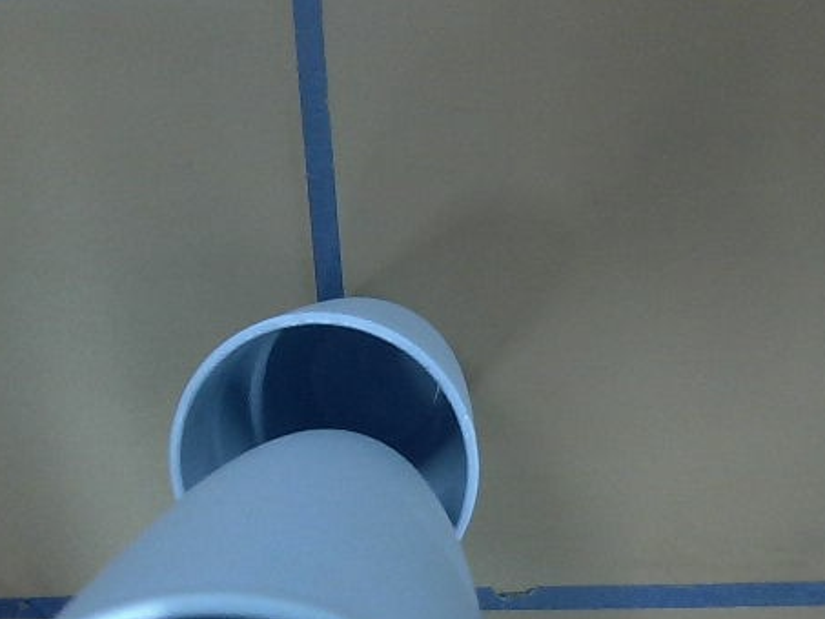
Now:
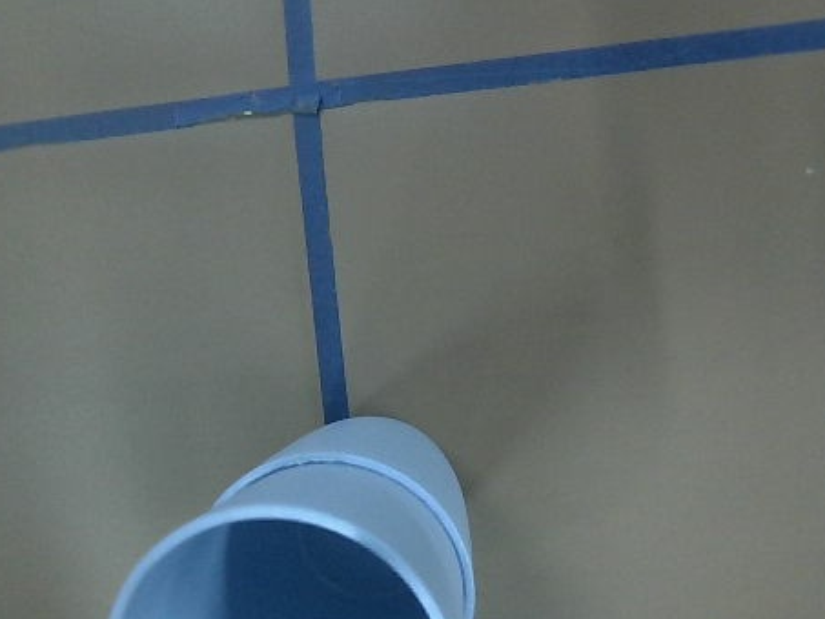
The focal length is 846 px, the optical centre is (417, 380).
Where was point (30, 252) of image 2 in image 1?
[4, 116]
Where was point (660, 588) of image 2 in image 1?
[664, 492]
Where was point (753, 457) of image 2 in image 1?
[769, 356]
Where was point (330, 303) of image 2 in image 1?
[327, 179]
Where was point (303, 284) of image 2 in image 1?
[298, 158]
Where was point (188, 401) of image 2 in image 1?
[173, 283]
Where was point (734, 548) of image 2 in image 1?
[744, 452]
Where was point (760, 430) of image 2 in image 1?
[779, 327]
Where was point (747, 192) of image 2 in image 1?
[781, 66]
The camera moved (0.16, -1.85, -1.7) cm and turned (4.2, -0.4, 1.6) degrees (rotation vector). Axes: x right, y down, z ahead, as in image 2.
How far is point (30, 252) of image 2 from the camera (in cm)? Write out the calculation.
In image 1: (4, 116)
Lens distortion: small
With the camera's turn undone = (4, 116) rotated by (-4.2, 0.4, -1.6) degrees = (13, 195)
Shift in y = 195 - 252 = -57 px
Pixels from centre = 195 - 380 = -185 px
Depth = (focal length * move down - pixels from centre * move ahead) / shift = (846 * (-1.85) - (-185) * (-1.7)) / (-57) = (-1565.1 - 314.5) / (-57) = -1879.6 / (-57) = 33.0 cm
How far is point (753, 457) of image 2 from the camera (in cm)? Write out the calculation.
In image 1: (769, 356)
Lens distortion: small
With the camera's turn undone = (769, 356) rotated by (-4.2, 0.4, -1.6) degrees = (776, 408)
Shift in y = 408 - 457 = -49 px
Pixels from centre = 408 - 380 = 28 px
Depth = (focal length * move down - pixels from centre * move ahead) / shift = (846 * (-1.85) - 28 * (-1.7)) / (-49) = (-1565.1 - (-47.6)) / (-49) = -1517.5 / (-49) = 31.0 cm
